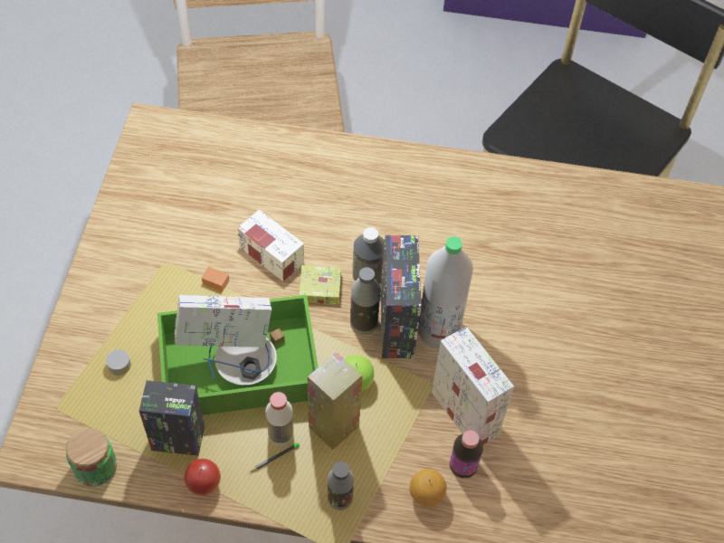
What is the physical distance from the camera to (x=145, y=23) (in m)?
3.716

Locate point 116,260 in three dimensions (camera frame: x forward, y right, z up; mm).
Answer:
(2287, -526, 24)

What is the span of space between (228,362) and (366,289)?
32.0 cm

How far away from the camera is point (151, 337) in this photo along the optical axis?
2.182 m

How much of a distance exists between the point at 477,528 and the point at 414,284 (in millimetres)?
467

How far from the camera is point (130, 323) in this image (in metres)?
2.199

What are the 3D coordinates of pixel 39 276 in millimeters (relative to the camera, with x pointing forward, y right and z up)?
(3120, -942, -15)

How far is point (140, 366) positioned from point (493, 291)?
0.749 meters

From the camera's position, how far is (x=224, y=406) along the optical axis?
207.4cm

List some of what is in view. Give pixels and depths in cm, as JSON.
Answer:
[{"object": "box", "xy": [172, 417], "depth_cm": 191.1}]

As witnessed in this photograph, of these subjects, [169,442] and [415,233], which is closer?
[169,442]

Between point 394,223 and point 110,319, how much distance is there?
2.110ft

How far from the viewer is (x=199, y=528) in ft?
8.892

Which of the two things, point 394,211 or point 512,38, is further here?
point 512,38

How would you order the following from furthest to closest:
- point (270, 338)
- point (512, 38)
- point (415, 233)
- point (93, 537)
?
1. point (512, 38)
2. point (93, 537)
3. point (415, 233)
4. point (270, 338)

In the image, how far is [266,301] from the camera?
6.833 ft

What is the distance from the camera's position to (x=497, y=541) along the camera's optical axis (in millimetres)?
1963

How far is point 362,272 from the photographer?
6.781 feet
